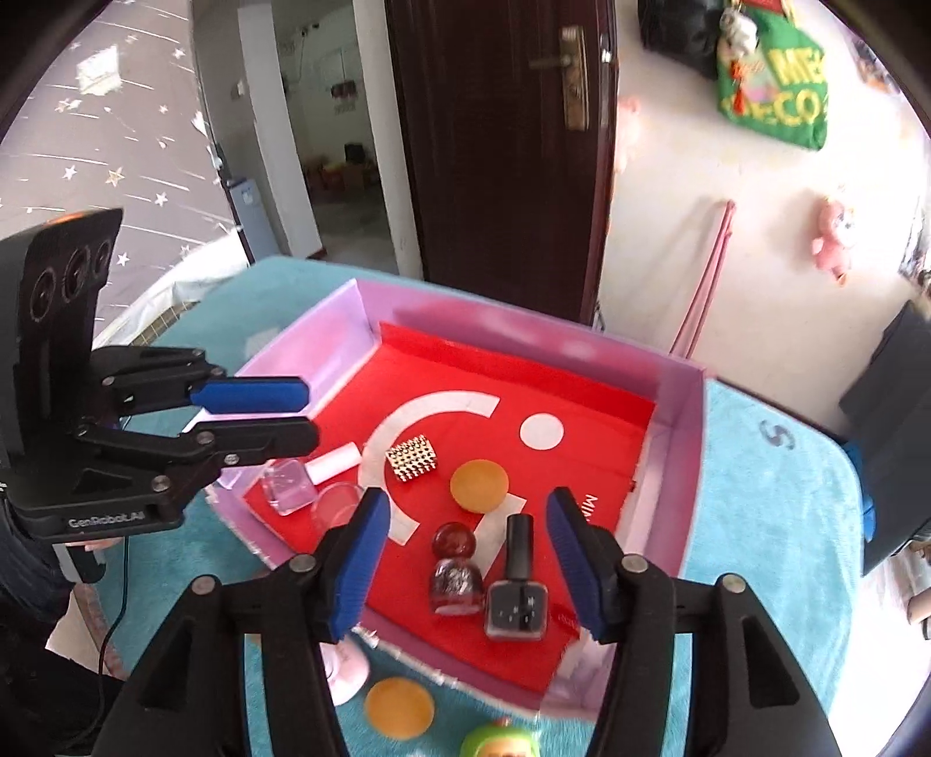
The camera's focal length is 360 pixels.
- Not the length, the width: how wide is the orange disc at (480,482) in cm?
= 3.7
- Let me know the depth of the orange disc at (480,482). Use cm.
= 22.3
